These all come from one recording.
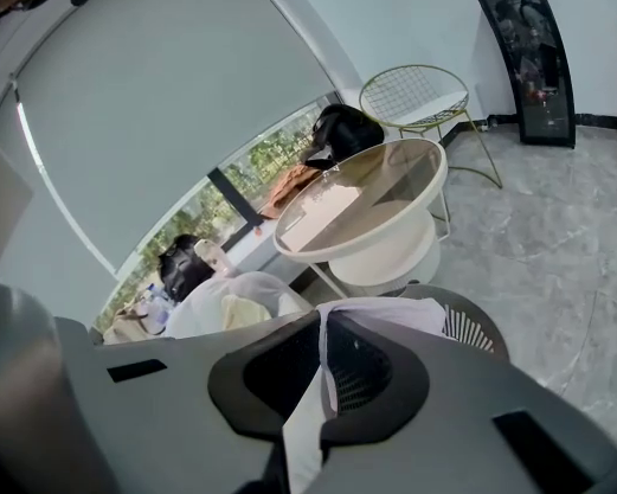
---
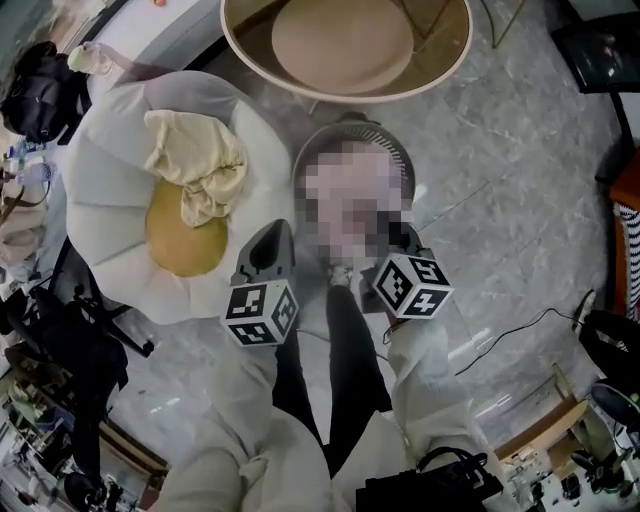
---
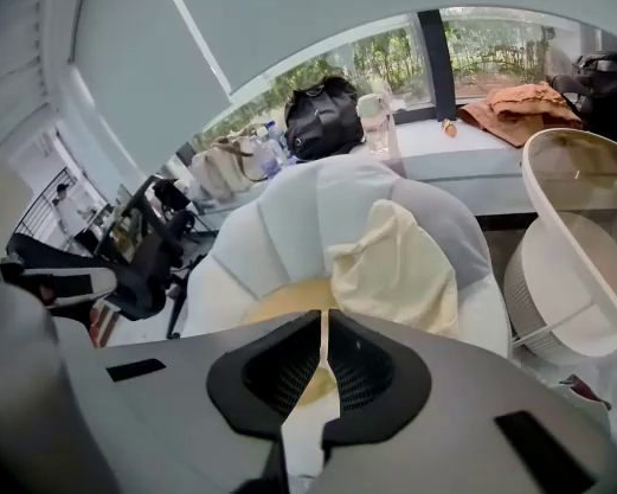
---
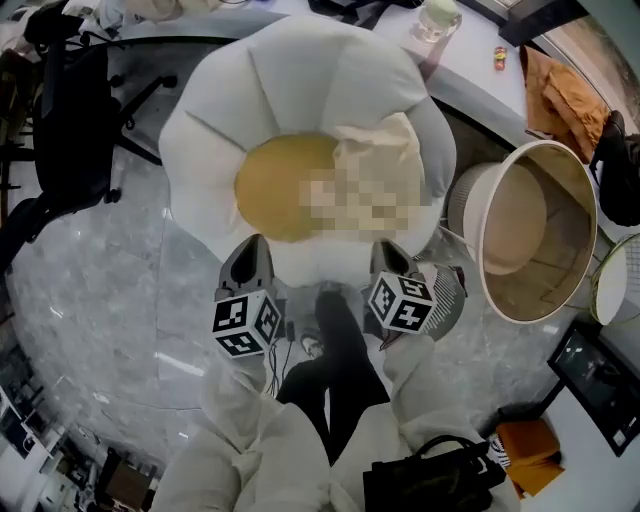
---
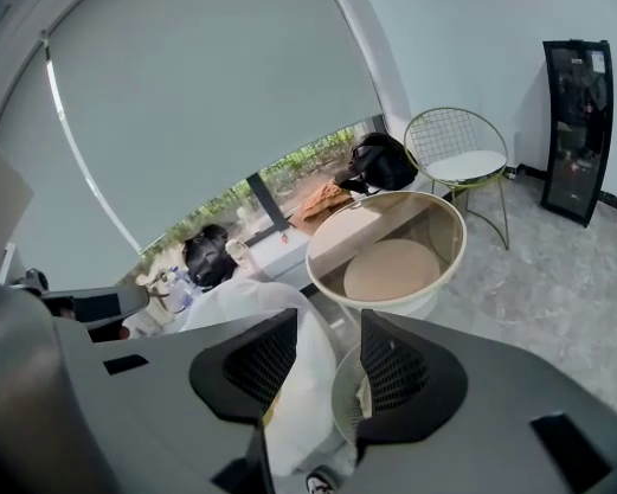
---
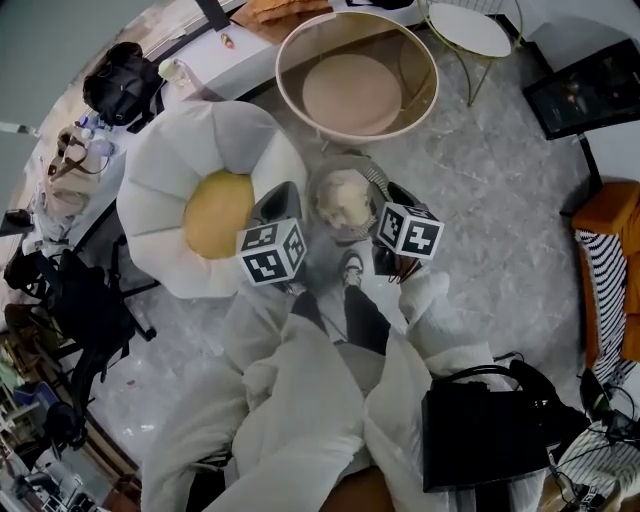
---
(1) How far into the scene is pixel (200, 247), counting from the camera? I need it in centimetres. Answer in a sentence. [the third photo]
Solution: Pixel (200, 247) lies at roughly 151.7 centimeters from the camera.
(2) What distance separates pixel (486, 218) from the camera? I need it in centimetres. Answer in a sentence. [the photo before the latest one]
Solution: Along the camera's viewing axis, pixel (486, 218) is 83.8 centimeters out.
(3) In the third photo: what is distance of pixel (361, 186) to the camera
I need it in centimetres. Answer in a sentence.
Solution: The depth of pixel (361, 186) is 40.7 centimeters.
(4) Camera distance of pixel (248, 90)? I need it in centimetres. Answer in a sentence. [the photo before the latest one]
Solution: The depth of pixel (248, 90) is 65.8 centimeters.
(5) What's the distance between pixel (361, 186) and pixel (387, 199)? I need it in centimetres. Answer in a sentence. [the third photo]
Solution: A straight line from pixel (361, 186) to pixel (387, 199) would be 7.4 centimeters long.
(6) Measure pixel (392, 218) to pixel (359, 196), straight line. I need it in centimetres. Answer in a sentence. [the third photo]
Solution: In the real scene, pixel (392, 218) and pixel (359, 196) are separated by 12.1 centimeters, point to point.
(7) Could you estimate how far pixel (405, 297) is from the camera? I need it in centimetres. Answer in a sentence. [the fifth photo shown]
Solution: Pixel (405, 297) appears at a camera distance of 40.6 centimeters.
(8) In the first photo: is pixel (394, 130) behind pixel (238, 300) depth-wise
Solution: yes
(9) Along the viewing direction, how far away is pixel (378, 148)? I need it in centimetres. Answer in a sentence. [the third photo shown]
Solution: The range from the camera to pixel (378, 148) is 47.8 centimeters.
